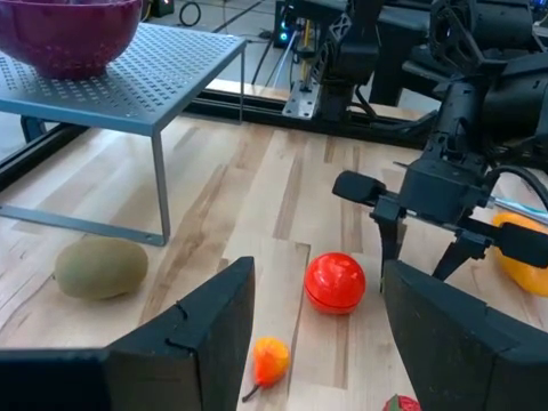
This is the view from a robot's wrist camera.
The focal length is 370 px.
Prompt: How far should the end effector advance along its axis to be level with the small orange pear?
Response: 11.7 cm.

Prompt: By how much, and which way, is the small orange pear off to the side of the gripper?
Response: 2.2 cm left.

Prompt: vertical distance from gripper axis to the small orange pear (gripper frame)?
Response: 13.7 cm down.

